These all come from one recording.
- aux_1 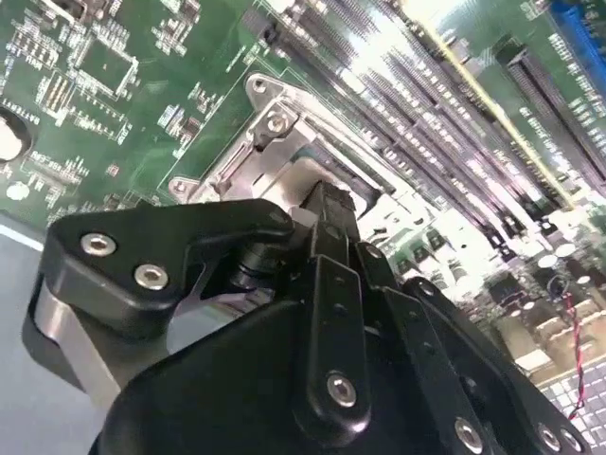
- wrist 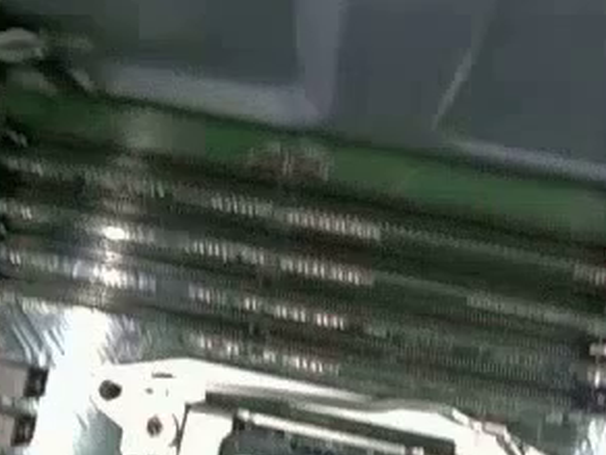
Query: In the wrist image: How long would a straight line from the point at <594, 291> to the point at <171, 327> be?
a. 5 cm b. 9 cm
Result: b
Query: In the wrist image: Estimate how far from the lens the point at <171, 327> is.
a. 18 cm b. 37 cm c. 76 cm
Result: a
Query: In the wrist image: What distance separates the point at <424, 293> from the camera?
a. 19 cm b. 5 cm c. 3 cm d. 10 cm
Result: a
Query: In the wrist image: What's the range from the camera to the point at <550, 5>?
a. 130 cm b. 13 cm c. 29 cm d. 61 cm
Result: b
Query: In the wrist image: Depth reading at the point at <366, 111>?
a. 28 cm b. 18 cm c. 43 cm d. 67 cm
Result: b
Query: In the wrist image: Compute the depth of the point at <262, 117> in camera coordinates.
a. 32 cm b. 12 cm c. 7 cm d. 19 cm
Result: d
